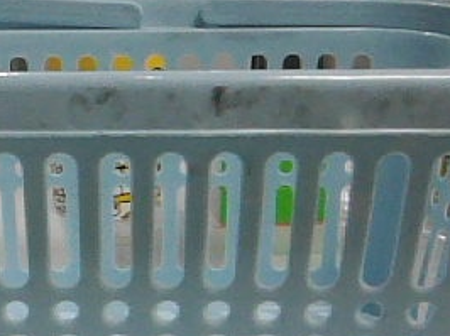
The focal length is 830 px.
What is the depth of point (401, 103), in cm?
25.8
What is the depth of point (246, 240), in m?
0.299
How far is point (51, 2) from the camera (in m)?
0.458
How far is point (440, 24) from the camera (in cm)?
44.0
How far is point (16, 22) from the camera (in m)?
0.464
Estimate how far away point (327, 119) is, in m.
0.259
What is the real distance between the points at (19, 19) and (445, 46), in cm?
23.0
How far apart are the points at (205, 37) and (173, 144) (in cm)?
19.8
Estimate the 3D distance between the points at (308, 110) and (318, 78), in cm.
1.0
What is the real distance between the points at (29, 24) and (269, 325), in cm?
24.3
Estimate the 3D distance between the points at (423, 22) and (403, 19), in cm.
1.2
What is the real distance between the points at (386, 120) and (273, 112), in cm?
3.6
